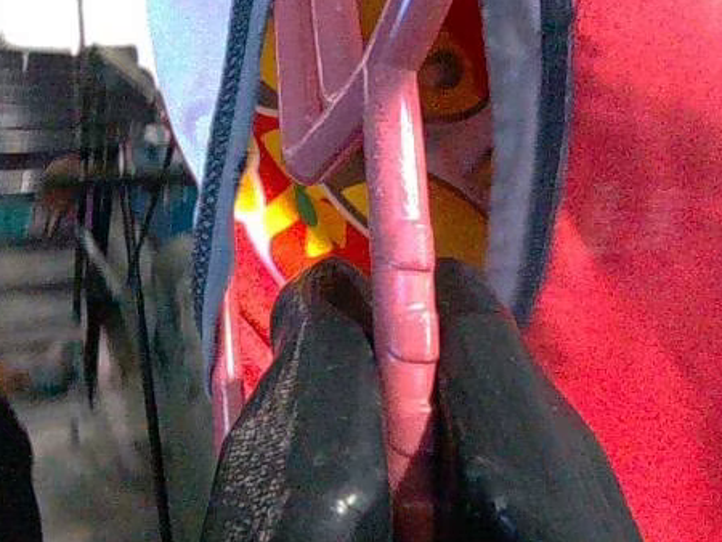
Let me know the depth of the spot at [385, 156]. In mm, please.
I'd estimate 69 mm.

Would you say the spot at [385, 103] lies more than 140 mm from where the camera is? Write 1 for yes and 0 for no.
0

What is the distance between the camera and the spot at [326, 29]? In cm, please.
Close to 10.0 cm.

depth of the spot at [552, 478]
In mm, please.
Close to 59 mm.

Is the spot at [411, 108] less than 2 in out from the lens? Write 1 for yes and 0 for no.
0

